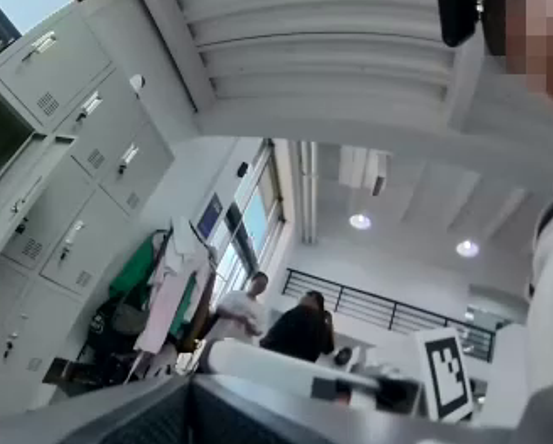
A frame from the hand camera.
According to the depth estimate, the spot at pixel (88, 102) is 75 centimetres from the camera.
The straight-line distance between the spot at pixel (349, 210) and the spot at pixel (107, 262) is 574 centimetres.
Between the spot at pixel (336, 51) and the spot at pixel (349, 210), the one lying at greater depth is the spot at pixel (349, 210).
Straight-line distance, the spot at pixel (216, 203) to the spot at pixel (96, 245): 187 centimetres.
